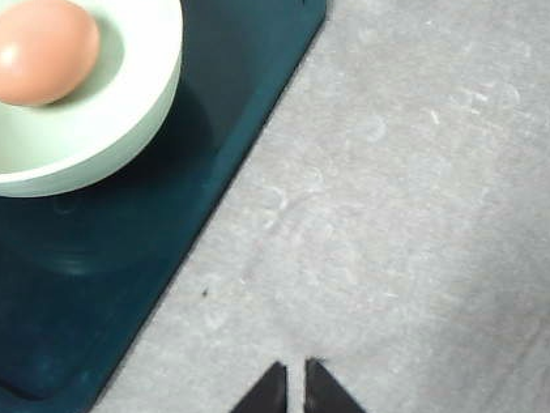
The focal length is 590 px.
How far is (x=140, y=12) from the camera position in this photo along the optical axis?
289mm

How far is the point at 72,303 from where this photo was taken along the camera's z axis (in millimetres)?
264

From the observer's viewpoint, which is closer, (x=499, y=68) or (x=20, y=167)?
(x=20, y=167)

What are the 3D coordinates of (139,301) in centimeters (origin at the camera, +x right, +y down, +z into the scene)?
(-6.0, 4.2, 26.0)

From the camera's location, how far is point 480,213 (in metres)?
0.279

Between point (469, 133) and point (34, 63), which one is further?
point (469, 133)

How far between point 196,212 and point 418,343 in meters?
0.117

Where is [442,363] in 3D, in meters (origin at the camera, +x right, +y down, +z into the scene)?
(0.073, 0.069, 0.252)

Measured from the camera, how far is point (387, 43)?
0.318 metres

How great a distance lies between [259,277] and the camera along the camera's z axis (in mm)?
270

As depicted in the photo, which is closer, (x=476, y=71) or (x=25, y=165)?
(x=25, y=165)

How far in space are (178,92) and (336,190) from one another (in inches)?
3.77

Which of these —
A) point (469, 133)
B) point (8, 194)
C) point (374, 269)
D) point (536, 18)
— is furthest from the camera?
point (536, 18)

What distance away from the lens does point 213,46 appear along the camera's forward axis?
1.039 feet

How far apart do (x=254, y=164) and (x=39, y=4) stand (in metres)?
0.121

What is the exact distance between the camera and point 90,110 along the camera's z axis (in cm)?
29.8

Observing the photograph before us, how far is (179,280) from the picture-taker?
0.270 m

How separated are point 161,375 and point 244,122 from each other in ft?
0.413

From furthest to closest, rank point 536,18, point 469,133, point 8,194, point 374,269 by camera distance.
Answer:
point 536,18
point 469,133
point 374,269
point 8,194

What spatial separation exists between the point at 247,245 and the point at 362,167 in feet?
0.225

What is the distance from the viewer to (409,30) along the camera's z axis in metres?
0.320

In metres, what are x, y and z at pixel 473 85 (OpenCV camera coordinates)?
(0.103, -0.062, 0.306)

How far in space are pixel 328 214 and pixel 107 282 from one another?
10.6 centimetres
